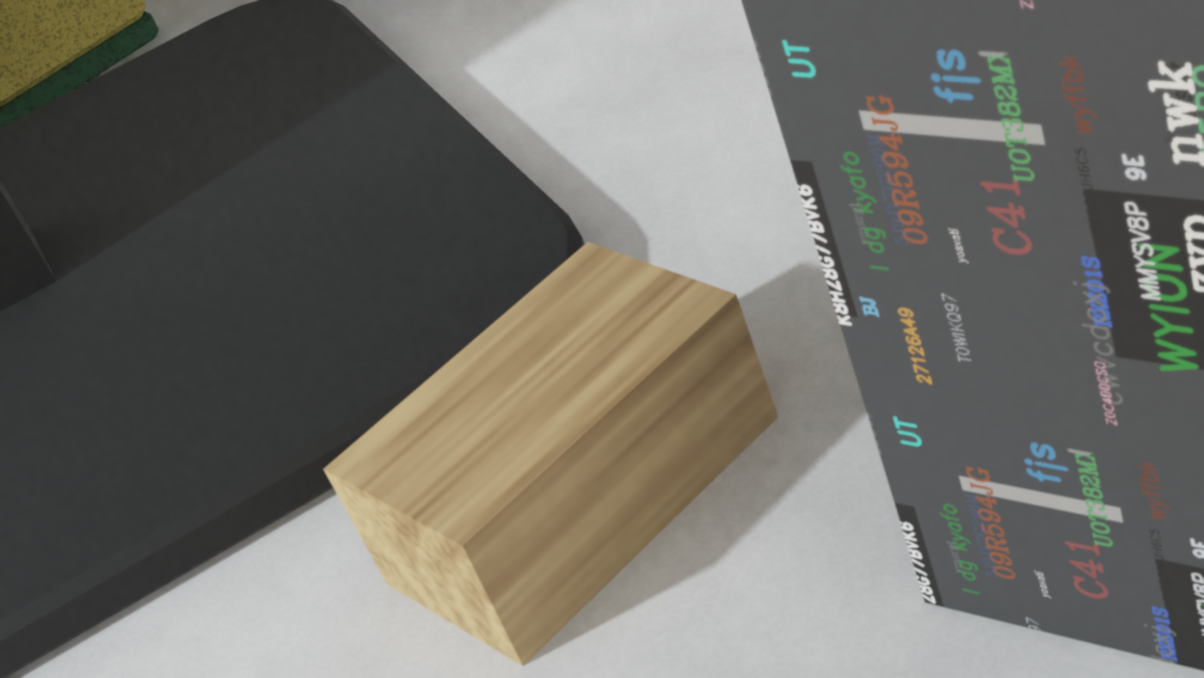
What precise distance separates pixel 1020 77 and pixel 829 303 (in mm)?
124

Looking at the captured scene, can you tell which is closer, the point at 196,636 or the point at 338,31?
the point at 196,636

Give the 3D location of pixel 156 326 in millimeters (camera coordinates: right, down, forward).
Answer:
(-80, -2, 343)

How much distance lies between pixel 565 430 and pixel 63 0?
0.783ft

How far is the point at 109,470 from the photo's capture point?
1.029 ft

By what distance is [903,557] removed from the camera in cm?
25.8

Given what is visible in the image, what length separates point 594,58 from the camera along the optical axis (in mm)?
390

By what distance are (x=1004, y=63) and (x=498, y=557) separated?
0.345 feet

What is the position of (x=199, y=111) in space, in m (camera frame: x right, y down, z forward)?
(-0.085, -0.048, 0.404)

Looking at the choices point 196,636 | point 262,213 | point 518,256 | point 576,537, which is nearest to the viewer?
point 576,537

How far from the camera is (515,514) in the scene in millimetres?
255

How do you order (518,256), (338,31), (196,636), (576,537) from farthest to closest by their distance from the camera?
(338,31), (518,256), (196,636), (576,537)

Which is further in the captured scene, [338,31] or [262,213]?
[338,31]

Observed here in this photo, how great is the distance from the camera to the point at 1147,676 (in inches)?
9.08

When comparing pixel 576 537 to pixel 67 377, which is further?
pixel 67 377

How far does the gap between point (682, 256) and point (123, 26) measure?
0.636 feet

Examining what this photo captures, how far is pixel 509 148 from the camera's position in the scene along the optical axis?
37.3 centimetres

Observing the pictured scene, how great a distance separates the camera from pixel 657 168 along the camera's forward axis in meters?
0.35

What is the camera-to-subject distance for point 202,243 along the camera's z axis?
36.1cm

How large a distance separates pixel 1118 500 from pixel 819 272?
0.10m

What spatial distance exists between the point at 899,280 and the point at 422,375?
0.12 metres

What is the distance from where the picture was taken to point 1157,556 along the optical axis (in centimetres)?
21.8

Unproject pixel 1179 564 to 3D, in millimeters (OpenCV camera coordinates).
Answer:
(65, 26, 217)
